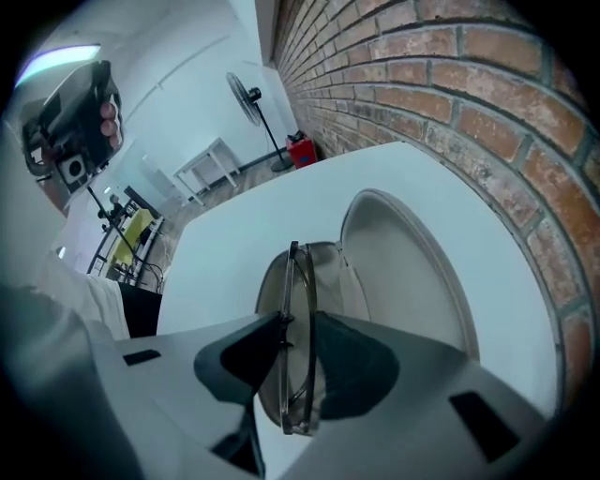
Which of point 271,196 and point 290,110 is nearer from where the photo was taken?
point 271,196

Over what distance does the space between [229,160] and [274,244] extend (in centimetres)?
264.3

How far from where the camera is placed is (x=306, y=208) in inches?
8.40

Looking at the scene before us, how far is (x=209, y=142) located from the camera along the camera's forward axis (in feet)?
5.70

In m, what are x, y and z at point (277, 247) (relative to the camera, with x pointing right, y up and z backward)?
(-0.029, -0.006, -0.190)

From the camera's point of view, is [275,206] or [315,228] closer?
[315,228]

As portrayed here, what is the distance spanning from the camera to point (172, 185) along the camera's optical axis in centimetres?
207.1

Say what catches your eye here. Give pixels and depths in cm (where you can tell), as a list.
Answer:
- white rack (212,170): 214.2 cm
- thin-framed folded glasses (300,271)
- stand fan (245,93)
- open grey oval glasses case (403,263)

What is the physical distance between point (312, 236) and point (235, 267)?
11.7 centimetres

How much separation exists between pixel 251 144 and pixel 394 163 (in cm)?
246.6

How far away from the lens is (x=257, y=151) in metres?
2.09

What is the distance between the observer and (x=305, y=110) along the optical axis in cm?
96.5

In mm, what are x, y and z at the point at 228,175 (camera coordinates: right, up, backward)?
(-1165, 1088, -2050)

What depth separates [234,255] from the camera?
0.20 m

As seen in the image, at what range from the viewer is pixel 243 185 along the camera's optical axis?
2.01 metres

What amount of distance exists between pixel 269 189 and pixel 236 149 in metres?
2.42

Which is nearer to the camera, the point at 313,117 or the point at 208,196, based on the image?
the point at 313,117

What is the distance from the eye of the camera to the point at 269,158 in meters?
2.24
